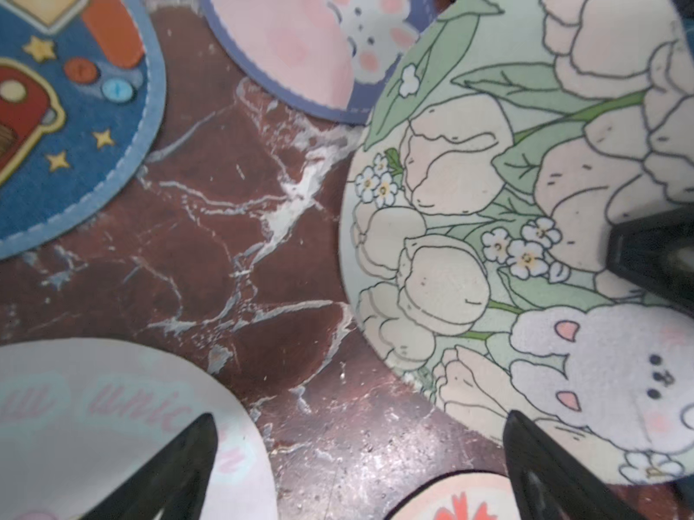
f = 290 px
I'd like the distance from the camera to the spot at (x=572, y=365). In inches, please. About 4.2 inches from the camera.
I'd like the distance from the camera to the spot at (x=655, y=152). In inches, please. About 3.3 inches from the camera.
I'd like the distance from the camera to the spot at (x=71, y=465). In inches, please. About 4.9 inches from the camera.
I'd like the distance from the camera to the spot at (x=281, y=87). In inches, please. About 7.2 inches from the camera.
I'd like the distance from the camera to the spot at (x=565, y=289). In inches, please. About 4.1 inches from the camera.
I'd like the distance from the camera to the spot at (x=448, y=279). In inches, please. About 5.1 inches from the camera.
